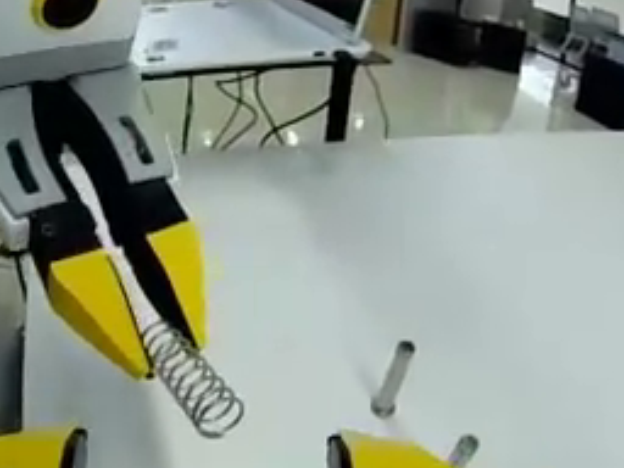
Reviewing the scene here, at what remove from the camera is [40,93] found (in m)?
0.187

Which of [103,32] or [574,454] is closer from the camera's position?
[103,32]

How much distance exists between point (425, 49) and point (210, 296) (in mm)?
4968

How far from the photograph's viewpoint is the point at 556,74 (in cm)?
470.6

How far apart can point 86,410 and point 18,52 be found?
223 mm

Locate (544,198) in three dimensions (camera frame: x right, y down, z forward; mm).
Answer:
(313, -43, 640)

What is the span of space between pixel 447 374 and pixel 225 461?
6.83 inches

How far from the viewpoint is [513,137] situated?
2.723ft

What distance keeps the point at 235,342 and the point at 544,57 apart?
556.8 cm

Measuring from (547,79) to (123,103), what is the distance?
17.756ft

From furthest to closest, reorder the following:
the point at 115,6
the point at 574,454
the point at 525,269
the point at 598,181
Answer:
the point at 598,181 > the point at 525,269 > the point at 574,454 > the point at 115,6

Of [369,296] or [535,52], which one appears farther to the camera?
[535,52]

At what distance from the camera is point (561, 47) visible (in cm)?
474.8

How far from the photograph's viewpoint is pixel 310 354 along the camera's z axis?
1.191 feet

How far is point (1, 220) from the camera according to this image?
0.159 m

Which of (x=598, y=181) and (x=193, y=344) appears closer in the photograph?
(x=193, y=344)

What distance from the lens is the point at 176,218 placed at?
0.191 metres

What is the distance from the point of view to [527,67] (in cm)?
491.9

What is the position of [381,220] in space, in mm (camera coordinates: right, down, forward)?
(73, -14, 539)

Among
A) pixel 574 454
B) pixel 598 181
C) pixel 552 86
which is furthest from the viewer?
pixel 552 86

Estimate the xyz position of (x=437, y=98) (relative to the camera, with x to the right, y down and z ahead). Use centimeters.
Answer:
(97.2, -98.9, 372.8)

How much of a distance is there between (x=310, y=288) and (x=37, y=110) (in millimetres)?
281

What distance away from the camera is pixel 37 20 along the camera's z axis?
15.5 centimetres
